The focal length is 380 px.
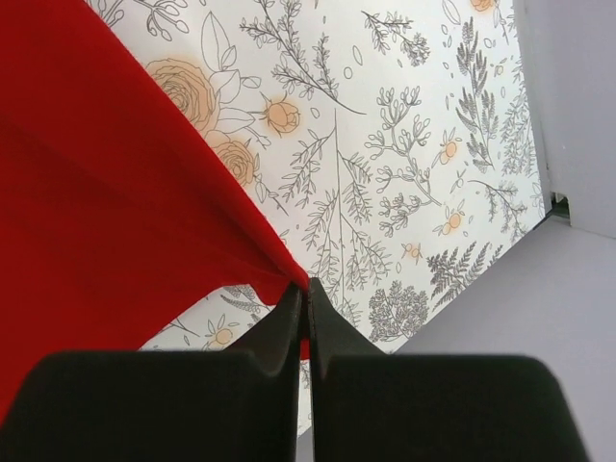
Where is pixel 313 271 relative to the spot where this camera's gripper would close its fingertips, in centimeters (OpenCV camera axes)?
(0.5, 0.5, 10.0)

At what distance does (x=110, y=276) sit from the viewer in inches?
7.24

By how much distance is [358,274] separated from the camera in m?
0.27

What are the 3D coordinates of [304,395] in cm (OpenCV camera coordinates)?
(0.0, 2.0, 4.7)

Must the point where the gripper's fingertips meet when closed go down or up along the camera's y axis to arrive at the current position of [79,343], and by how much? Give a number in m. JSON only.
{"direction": "down", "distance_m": 0.035}

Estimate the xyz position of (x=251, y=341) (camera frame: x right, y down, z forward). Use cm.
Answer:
(-1.3, 2.3, 8.4)

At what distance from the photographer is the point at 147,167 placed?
0.17 metres

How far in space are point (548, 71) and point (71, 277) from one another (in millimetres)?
359

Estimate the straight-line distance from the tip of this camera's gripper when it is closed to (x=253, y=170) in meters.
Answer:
0.09

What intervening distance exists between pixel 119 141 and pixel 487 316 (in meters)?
0.33

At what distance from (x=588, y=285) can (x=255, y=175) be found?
307 millimetres

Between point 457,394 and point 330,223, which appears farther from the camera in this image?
point 330,223

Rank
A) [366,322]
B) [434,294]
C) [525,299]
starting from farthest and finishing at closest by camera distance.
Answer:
[525,299] → [434,294] → [366,322]

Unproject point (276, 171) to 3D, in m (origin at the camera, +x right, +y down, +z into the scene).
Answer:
(-0.018, -0.036, 0.216)

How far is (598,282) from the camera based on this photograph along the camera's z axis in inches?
12.77

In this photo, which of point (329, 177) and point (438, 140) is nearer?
point (329, 177)

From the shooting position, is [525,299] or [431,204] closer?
[431,204]

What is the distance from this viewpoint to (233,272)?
20.4cm

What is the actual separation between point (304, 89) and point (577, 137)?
25.6 cm

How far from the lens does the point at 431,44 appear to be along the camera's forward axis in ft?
0.78

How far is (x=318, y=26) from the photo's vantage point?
0.20 m

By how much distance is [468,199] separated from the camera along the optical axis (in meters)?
0.30

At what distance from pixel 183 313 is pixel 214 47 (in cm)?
14.2

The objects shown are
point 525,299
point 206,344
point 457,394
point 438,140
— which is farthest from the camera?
point 525,299

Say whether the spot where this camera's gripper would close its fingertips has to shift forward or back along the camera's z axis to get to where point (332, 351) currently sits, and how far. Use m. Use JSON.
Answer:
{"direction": "back", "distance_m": 0.073}

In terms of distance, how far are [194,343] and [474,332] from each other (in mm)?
246

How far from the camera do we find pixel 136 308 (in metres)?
0.20
